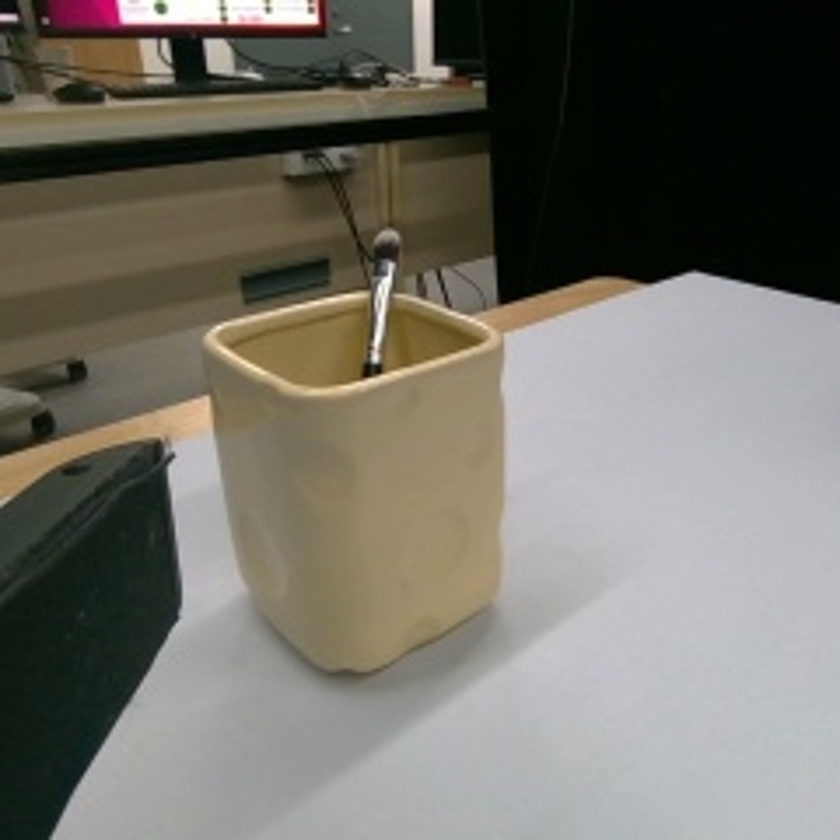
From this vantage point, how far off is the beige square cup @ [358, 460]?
The depth is 0.218 metres.
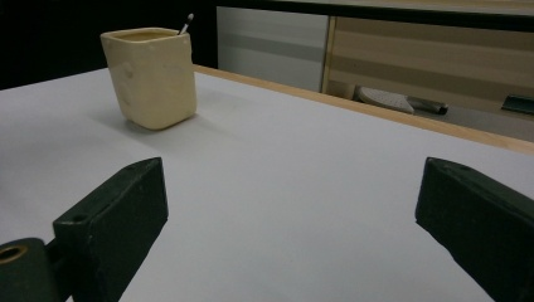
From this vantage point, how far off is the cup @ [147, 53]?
The depth is 0.294 metres.
